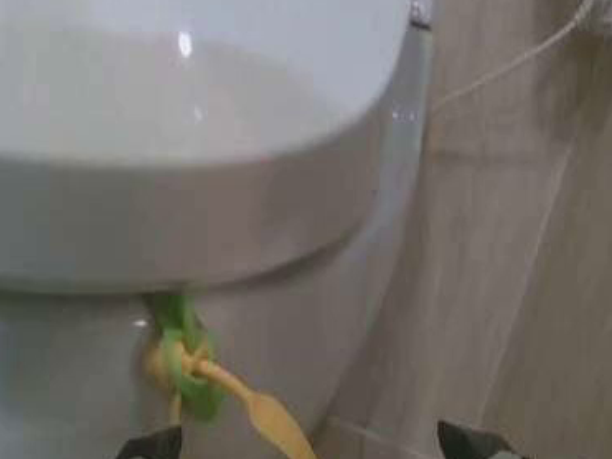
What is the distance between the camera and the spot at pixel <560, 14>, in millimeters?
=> Measured from the camera, the spot at pixel <560, 14> is 743 mm away.
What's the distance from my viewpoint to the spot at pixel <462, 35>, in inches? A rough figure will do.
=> The estimated depth of the spot at pixel <462, 35> from the camera is 30 in.
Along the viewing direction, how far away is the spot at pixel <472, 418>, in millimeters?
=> The camera sees the spot at pixel <472, 418> at a depth of 802 mm.
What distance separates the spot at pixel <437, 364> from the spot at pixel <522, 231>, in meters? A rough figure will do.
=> The spot at pixel <437, 364> and the spot at pixel <522, 231> sit about 0.19 m from each other.
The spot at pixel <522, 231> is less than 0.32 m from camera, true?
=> No
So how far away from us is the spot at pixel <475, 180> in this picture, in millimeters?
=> The camera is separated from the spot at pixel <475, 180> by 772 mm.
